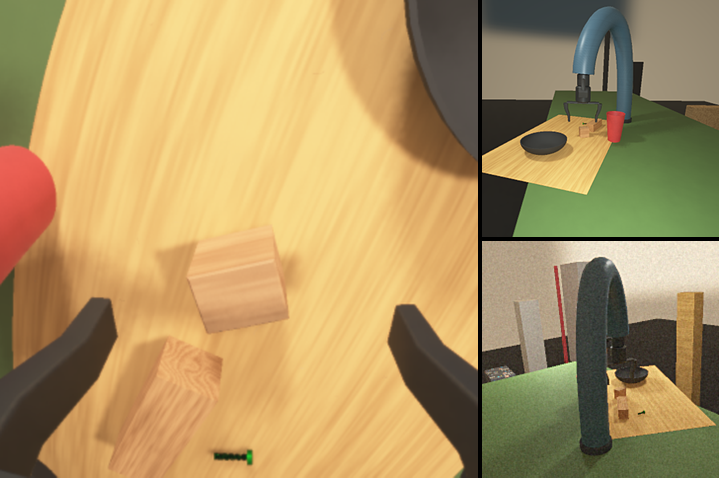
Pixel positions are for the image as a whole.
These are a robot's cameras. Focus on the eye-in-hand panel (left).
the bolt at (234, 456) camera distance:
0.246 meters
the block at (238, 280) camera distance:
0.156 meters
the spot at (215, 144) camera distance:
0.174 meters
the spot at (397, 195) camera distance:
0.179 meters
the spot at (349, 253) camera distance:
0.191 meters
the spot at (354, 82) camera distance:
0.160 meters
